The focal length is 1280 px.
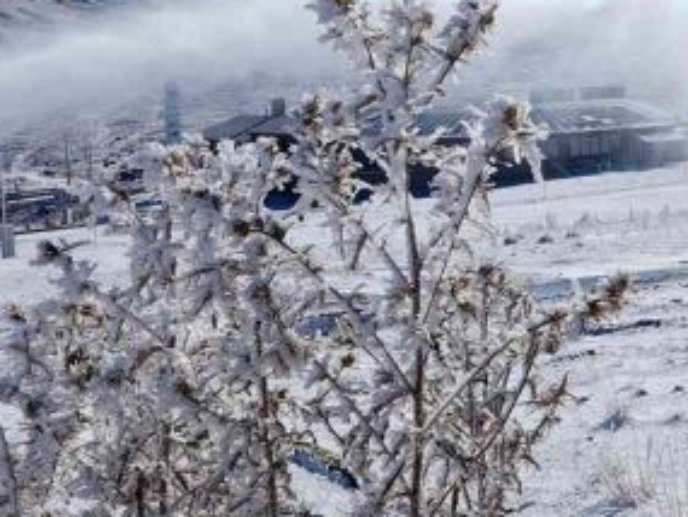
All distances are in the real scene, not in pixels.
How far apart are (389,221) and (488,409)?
0.37 metres

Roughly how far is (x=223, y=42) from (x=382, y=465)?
48.4 meters

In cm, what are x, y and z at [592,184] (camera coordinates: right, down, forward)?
(675, -201, 3463)

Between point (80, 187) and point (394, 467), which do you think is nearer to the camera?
point (394, 467)

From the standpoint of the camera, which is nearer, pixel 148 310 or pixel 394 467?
pixel 394 467

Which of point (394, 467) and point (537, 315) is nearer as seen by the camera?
point (394, 467)

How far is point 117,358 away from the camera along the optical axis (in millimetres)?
2055

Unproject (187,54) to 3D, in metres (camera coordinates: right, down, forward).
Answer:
(-4.75, -6.18, 38.55)

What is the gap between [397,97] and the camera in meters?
1.94

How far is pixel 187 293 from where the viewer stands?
2.02 m

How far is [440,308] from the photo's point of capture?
2.08m

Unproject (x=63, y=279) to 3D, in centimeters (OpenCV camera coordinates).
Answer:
(-45, 3, 209)

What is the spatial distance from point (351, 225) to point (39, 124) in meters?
70.3

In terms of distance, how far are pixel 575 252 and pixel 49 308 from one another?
13.9 meters

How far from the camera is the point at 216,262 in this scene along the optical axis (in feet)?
6.36

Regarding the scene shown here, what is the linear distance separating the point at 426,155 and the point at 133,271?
0.50 meters

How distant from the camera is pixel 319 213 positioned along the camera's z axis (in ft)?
7.00

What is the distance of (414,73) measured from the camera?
1995 mm

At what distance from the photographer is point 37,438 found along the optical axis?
6.86ft

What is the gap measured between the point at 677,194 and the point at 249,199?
26.8m

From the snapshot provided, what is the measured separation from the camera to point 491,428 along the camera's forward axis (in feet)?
6.80
